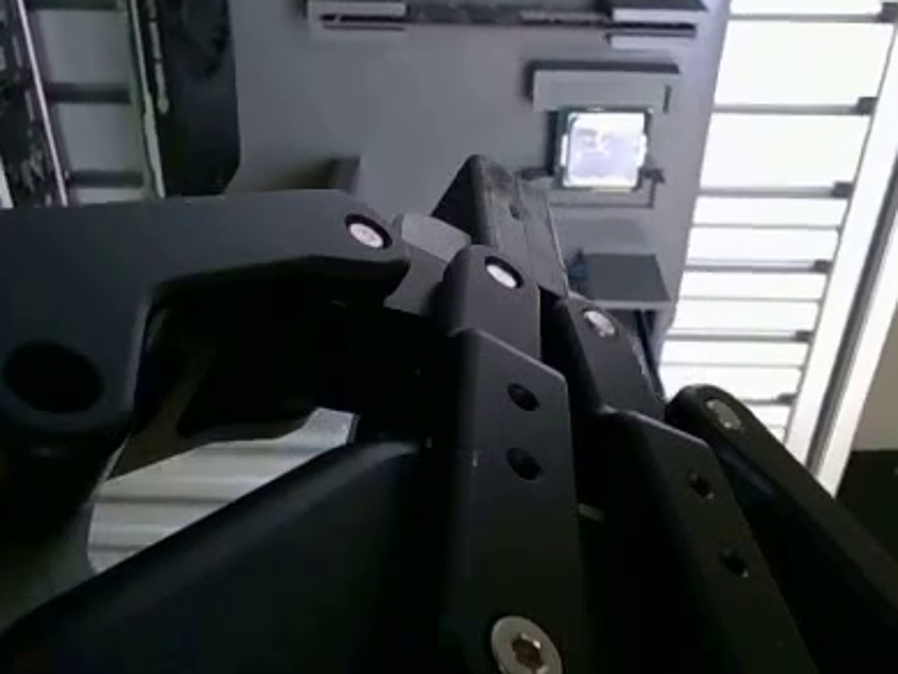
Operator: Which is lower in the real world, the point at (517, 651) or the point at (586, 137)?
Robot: It's the point at (586, 137).
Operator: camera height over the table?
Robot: The camera is at 35.1 cm.
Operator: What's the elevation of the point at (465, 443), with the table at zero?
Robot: Its height is 29.1 cm.
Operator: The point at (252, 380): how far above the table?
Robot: It's 26.9 cm up.
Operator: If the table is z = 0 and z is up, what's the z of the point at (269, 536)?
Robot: Its height is 30.1 cm.
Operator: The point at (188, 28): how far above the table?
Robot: Its height is 6.2 cm.
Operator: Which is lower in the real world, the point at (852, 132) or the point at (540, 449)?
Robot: The point at (852, 132) is lower.
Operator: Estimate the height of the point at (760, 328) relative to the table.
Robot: Its height is 0.0 cm.
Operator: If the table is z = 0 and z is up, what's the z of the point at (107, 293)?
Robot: It's 28.5 cm up.
